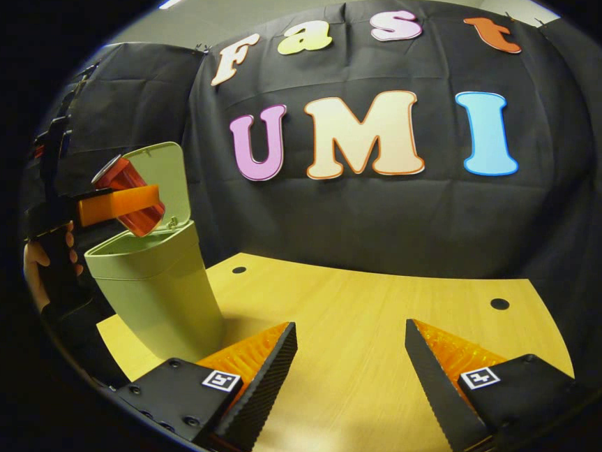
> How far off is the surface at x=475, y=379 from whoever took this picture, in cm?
4.7 cm
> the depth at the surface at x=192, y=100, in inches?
37.0 in
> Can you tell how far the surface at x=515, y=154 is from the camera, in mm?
387 mm
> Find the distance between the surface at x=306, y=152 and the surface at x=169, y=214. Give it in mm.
462 mm
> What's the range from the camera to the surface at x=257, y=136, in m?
0.781 m
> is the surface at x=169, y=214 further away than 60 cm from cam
No
